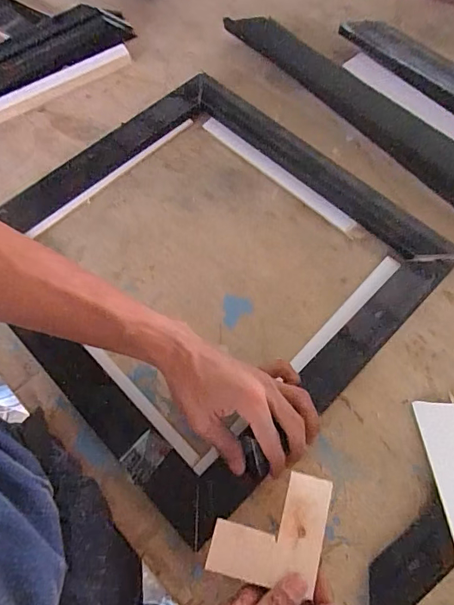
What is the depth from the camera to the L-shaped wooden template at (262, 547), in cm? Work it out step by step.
Edge pixels: (295, 471), (264, 588)
True size across the line of sight ≈ 10.3 cm
Apparent size = √((295 − 264)² + (588 − 471)²) = 121 px
Focal length ≈ 440 px
Distance from the camera = focal length × true size ÷ apparent size = 440 × 10.3 ÷ 121 = 37.5 cm
